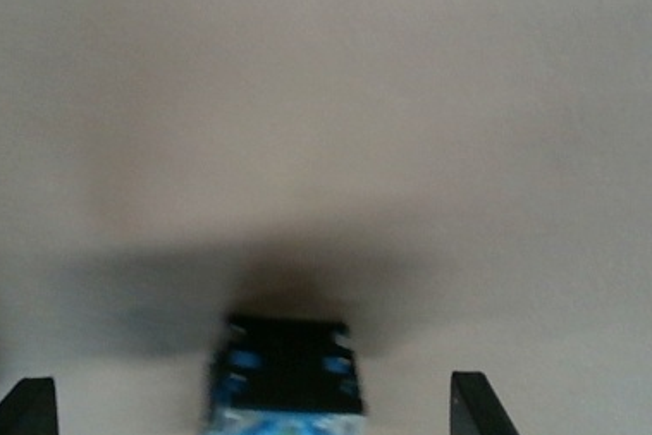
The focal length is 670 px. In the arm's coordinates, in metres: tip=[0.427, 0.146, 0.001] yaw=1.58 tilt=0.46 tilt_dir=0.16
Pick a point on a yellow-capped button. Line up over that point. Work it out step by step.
Yellow-capped button: pixel (281, 415)
Spot straight below the gripper: (257, 390)
Gap right in the picture ≈ 0.005 m
Gap up in the picture ≈ 0.011 m, after correcting for the viewing angle (in raw pixels, the point is below the landing spot)
Picture right, in the arm's axes = (cos(yaw), sin(yaw)) = (cos(1.58), sin(1.58)) = (-0.009, 1.000)
Picture up, in the arm's axes = (-sin(yaw), cos(yaw)) = (-1.000, -0.009)
Move = gap right × picture right + gap up × picture up = 0.005 × (-0.009, 1.000) + 0.011 × (-1.000, -0.009) = (-0.011, 0.005) m
New position = tip + move = (0.427, 0.146) + (-0.011, 0.005) = (0.416, 0.151) m
Distance to move = √((-0.011)² + 0.005²) = 0.012 m
Lined up before the move (within 0.02 m)? 0.012 < 0.02, so yes
